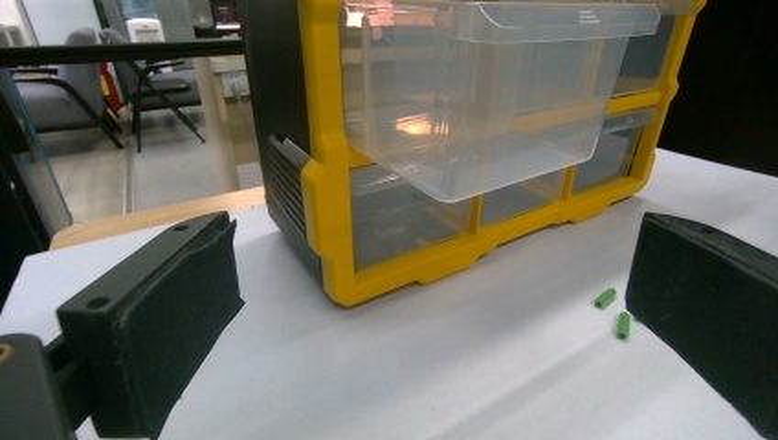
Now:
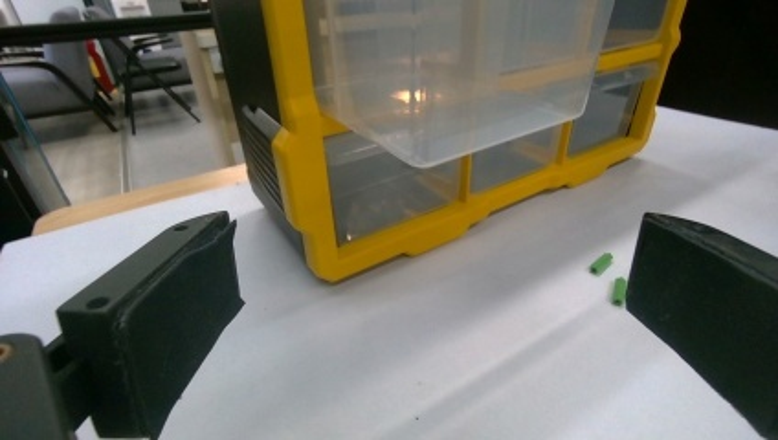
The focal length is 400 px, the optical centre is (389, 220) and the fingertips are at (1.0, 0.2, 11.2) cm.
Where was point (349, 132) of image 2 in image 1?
[373, 165]
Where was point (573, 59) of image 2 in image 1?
[580, 103]
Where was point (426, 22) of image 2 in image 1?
[447, 66]
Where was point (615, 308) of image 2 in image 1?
[620, 341]
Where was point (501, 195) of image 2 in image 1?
[509, 228]
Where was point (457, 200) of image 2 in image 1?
[468, 232]
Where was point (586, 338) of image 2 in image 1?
[592, 369]
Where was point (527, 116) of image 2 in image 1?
[538, 156]
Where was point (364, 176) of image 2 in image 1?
[381, 206]
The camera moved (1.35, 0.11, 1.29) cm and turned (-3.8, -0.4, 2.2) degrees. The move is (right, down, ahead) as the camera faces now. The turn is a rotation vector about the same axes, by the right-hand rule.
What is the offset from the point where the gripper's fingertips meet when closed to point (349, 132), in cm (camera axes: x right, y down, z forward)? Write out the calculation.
In image 1: (373, 165)
Lens distortion: small
Corrected for the turn = (373, 165) rotated by (3.8, 0.4, -2.2) degrees = (373, 138)
Disparity in x = 373 - 349 = 24 px
Pixels from centre = 373 - 389 = -16 px
Depth = (focal length * move right - pixels from centre * move ahead) / disparity = (400 * 1.35 - (-16) * 1.29) / 24 = (540 - (-20.64)) / 24 = 560.64 / 24 = 23.4 cm
Right of the camera = (x - centre x) * depth / focal length = (349 - 389) * 23.4 / 400 = -2.3 cm
Down from the camera = (y - centre y) * depth / focal length = (132 - 220) * 23.4 / 400 = -5.1 cm
From the fingertips = (right, down, depth) - fingertips = (-2.3, -5.1, 23.4) - (1.0, 0.2, 11.2) = (-3.3, -5.3, 12.2) cm
Between the fingers? no
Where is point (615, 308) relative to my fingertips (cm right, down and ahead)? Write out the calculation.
In image 1: (620, 341)
Lens distortion: small
Corrected for the turn = (620, 341) rotated by (3.8, 0.4, -2.2) degrees = (624, 304)
Disparity in x = 624 - 615 = 9 px, too small to triangulate
Depth by eye ≈ 25.9 cm
Right of the camera ≈ 14.8 cm
Down from the camera ≈ 5.7 cm
From the fingertips = (right, down, depth) - fingertips = (14.8, 5.7, 25.9) - (1.0, 0.2, 11.2) = (13.8, 5.5, 14.7) cm
Between the fingers? no
